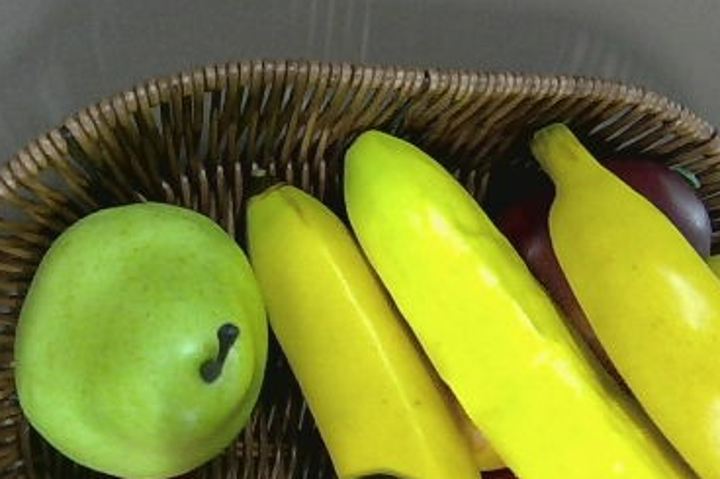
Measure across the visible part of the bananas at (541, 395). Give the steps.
Actual size ≈ 3.5 cm
Edges: (487, 441), (589, 356)
Size in pixels = √((589 - 487)² + (441 - 356)²) = 133 px
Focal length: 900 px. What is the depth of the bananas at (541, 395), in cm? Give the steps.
Distance from the camera = focal length · actual size / size in pixels = 900 · 3.5 / 133 = 23.7 cm
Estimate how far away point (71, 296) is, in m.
0.236
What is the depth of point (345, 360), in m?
0.246
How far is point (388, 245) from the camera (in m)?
0.251
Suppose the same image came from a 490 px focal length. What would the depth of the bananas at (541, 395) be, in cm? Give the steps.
Distance from the camera = focal length · actual size / size in pixels = 490 · 3.5 / 133 = 12.9 cm
